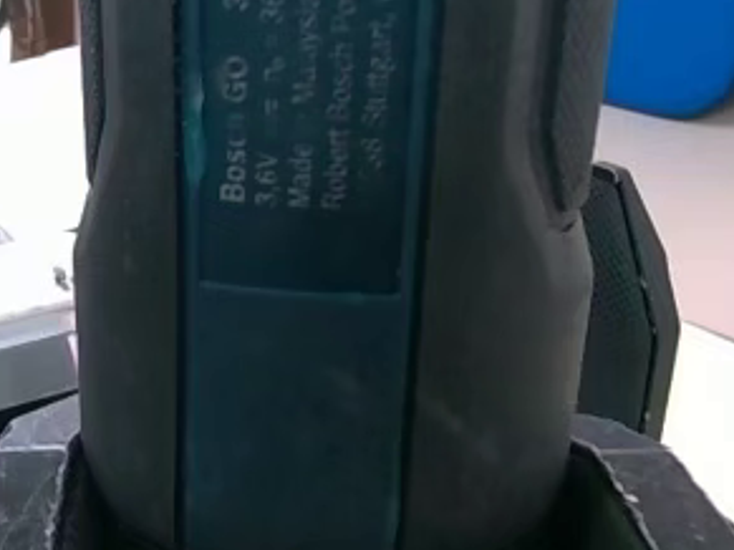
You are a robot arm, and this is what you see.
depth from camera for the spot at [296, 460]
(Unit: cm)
Around 6.4 cm
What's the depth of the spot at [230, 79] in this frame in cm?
Around 6.0 cm
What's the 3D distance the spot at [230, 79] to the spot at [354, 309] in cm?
Around 1.6 cm
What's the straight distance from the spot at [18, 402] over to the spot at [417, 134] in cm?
Around 10.5 cm
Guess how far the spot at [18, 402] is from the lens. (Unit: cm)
Around 14.4 cm
